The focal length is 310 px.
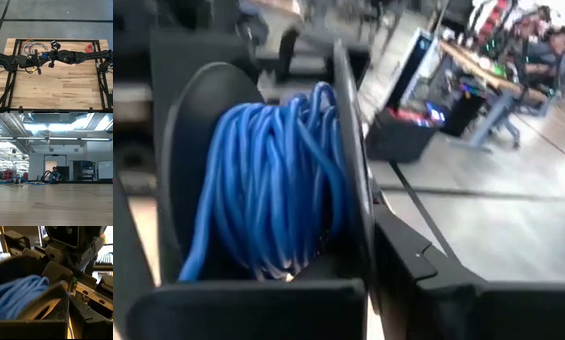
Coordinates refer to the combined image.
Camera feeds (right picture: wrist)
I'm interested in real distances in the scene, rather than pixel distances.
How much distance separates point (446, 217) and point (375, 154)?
702mm

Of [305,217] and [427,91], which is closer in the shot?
[305,217]

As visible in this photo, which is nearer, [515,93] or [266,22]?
[266,22]

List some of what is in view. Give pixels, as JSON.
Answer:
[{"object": "blue cord", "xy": [275, 184]}]

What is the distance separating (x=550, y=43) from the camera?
3.05 metres

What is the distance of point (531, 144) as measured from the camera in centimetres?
397.9

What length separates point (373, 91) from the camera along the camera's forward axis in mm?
3448

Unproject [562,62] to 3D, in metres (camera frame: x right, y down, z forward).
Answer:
(2.273, -1.086, 2.977)

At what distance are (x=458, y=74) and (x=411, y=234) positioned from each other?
3725 millimetres

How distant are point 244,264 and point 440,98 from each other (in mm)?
3665

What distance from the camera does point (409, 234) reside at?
0.255 feet

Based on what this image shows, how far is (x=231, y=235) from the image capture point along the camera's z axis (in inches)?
3.57

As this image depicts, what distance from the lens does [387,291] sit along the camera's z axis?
77 millimetres

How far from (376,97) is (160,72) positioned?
338.2 centimetres

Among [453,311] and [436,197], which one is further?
[436,197]

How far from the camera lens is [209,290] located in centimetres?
3.3

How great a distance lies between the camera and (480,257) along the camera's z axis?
1.90 metres

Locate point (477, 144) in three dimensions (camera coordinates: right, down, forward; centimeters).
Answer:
(154.7, -27.9, 331.0)
